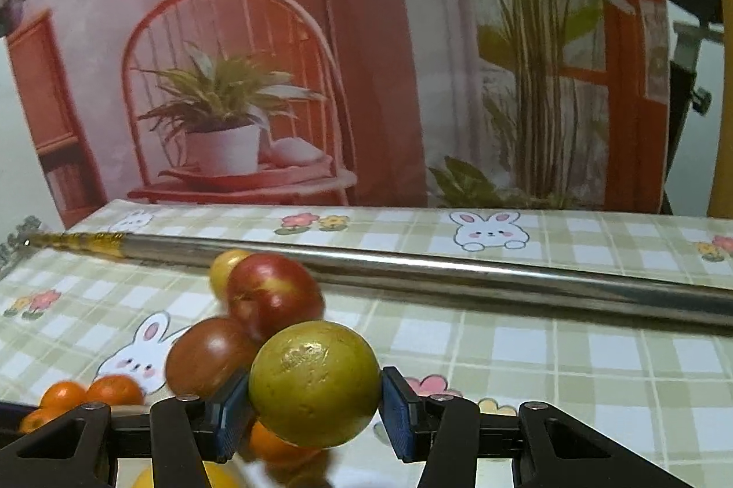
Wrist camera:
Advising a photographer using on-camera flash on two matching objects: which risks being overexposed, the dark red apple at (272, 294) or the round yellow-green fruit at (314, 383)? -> the round yellow-green fruit
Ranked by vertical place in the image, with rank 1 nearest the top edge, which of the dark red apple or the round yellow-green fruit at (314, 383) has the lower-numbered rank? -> the dark red apple
